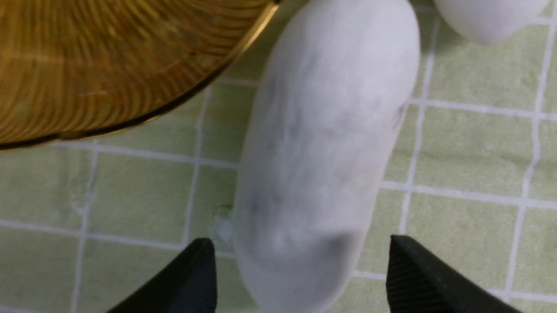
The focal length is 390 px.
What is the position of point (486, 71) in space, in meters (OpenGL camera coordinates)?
(0.084, 0.039, -0.168)

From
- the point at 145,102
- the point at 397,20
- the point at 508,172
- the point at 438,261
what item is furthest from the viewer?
the point at 508,172

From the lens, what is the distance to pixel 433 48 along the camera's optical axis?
16.9 cm

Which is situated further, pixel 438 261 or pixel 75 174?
pixel 75 174

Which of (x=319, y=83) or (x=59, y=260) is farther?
(x=59, y=260)

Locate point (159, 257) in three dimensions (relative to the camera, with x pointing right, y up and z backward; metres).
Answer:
(-0.057, -0.042, -0.178)

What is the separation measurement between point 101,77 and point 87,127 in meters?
0.033

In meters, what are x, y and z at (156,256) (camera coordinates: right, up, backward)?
(-0.059, -0.042, -0.178)

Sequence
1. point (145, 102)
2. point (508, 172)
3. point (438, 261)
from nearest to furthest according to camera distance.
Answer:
1. point (438, 261)
2. point (145, 102)
3. point (508, 172)

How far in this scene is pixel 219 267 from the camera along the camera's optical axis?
6.96 inches

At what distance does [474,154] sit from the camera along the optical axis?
0.169 meters

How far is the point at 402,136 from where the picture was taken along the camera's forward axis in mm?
171

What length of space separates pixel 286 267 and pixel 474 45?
122 mm

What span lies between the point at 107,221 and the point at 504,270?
0.575 ft

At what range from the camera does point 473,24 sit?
0.149 meters

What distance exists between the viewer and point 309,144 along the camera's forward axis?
121mm

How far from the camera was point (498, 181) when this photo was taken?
16.8 centimetres

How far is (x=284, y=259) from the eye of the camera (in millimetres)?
128

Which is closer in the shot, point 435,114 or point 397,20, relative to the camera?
point 397,20

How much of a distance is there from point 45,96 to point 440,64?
16.4cm

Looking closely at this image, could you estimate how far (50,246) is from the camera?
181 millimetres

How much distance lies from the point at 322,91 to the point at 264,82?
29 mm

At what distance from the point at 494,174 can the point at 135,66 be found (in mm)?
159
